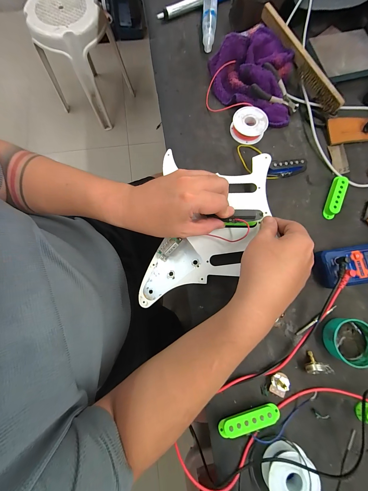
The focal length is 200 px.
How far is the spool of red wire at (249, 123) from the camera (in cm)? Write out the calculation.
Edge pixels: (230, 125), (268, 125)
Actual size across the view ≈ 7.0 cm
Size in pixels = 268 − 230 = 38 px
Depth = focal length × actual size / size in pixels = 200 × 7.0 / 38 = 36.8 cm
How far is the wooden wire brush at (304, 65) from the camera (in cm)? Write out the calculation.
Edge pixels: (262, 12), (337, 111)
Actual size across the view ≈ 22.7 cm
Size in pixels = √((337 − 262)² + (111 − 12)²) = 124 px
Depth = focal length × actual size / size in pixels = 200 × 22.7 / 124 = 36.6 cm
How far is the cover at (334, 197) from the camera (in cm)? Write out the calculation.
Edge pixels: (342, 176), (328, 220)
Actual size across the view ≈ 7.8 cm
Size in pixels = √((342 − 328)² + (220 − 176)²) = 46 px
Depth = focal length × actual size / size in pixels = 200 × 7.8 / 46 = 33.9 cm
